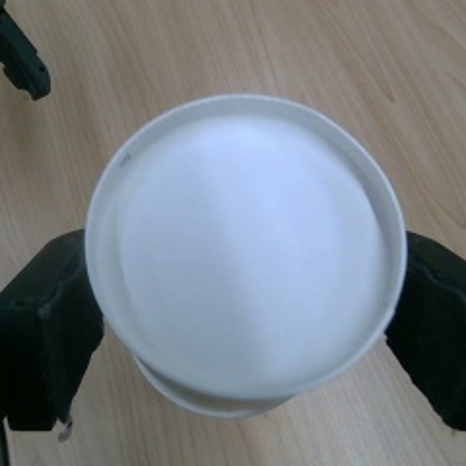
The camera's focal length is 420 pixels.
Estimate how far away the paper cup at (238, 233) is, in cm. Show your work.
Physical size ≈ 5.6 cm
Opposite edges: (177, 110), (315, 386)
Apparent size = √((315 - 177)² + (386 - 110)²) = 309 px
Depth = focal length × physical size / apparent size = 420 × 5.6 / 309 = 7.6 cm
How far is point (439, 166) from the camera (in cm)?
27.6
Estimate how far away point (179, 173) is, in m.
0.082
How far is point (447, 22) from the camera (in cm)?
31.0
